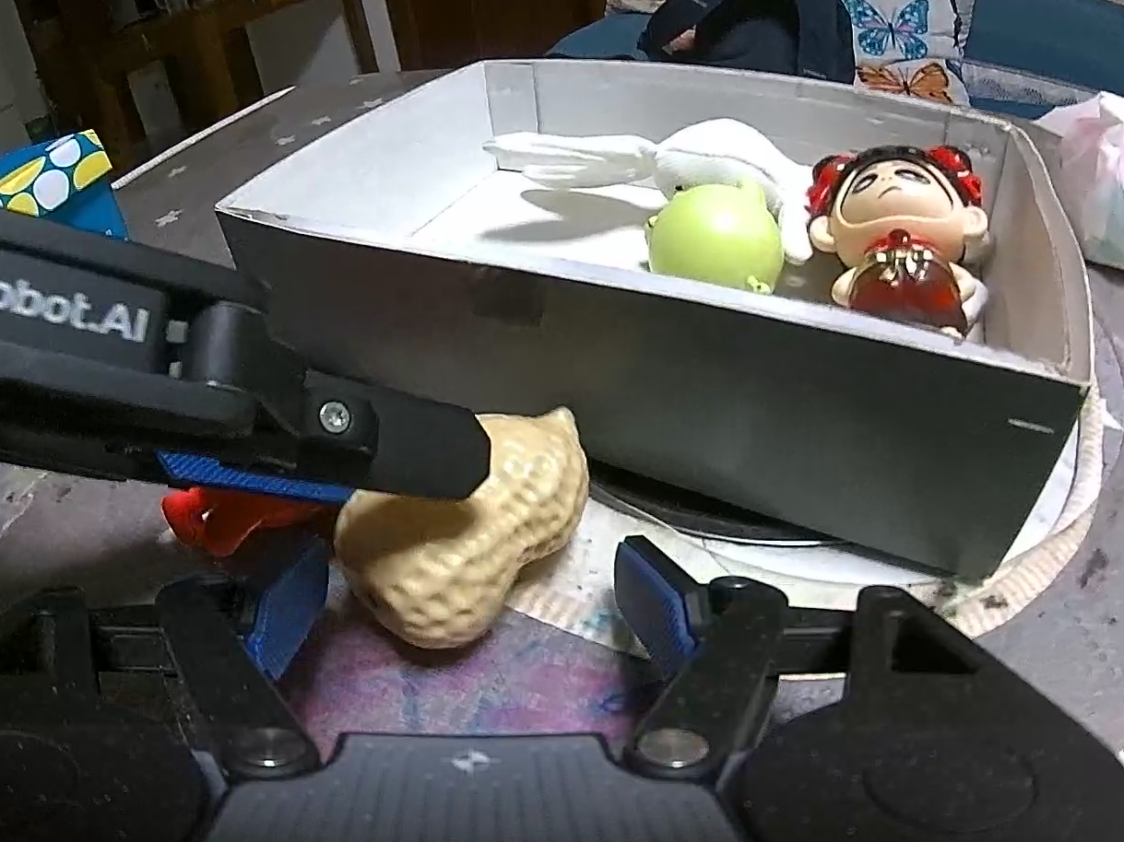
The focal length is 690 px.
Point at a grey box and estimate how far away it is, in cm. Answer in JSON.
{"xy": [913, 444], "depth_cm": 13.4}
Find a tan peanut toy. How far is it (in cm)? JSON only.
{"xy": [431, 569], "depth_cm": 13.9}
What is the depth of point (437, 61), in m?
2.434
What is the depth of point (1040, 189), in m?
0.167
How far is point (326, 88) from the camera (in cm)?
70.3
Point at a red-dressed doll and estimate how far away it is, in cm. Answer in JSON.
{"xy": [897, 216], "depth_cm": 19.5}
